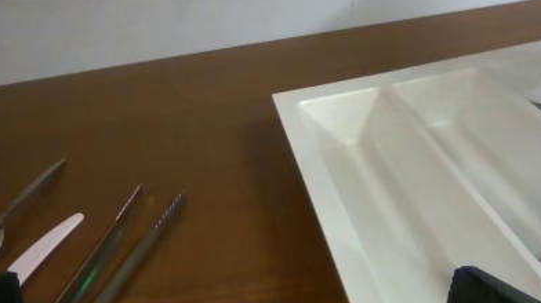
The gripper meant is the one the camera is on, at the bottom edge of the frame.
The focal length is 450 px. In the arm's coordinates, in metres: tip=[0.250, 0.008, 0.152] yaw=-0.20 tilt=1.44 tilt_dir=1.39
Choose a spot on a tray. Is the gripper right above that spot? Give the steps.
Tray: pixel (456, 182)
Going straight down, the gripper lands: below the image
Offset right in the image: about 0.121 m
Offset up in the image: about 0.160 m
Image right, in the arm's axes = (cos(yaw), sin(yaw)) = (cos(-0.20), sin(-0.20)) = (0.980, -0.199)
Image up, in the arm's axes = (-sin(yaw), cos(yaw)) = (0.199, 0.980)
Move = offset right * image right + offset up * image up = 0.121 * (0.980, -0.199) + 0.160 * (0.199, 0.980) = (0.150, 0.133) m
Target = tip + move = (0.250, 0.008) + (0.150, 0.133) = (0.400, 0.141) m
Length of the move = sqrt(0.150^2 + 0.133^2) = 0.200 m
Lined up (within 0.02 m)? 0.200 >= 0.02, so no
